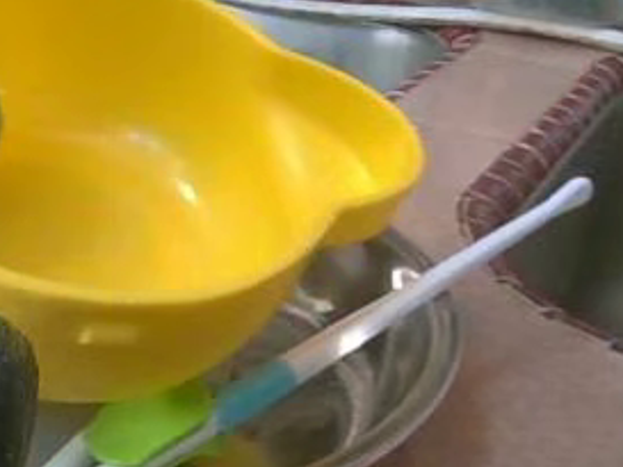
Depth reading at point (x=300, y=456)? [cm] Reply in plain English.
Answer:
The z-distance from the camera to point (x=300, y=456) is 19.1 cm.
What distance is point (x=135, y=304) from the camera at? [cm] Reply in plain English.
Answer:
In camera coordinates, point (x=135, y=304) has a depth of 15.0 cm.
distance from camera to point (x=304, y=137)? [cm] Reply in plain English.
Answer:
Seen from the camera, point (x=304, y=137) lies at a depth of 23.4 cm.
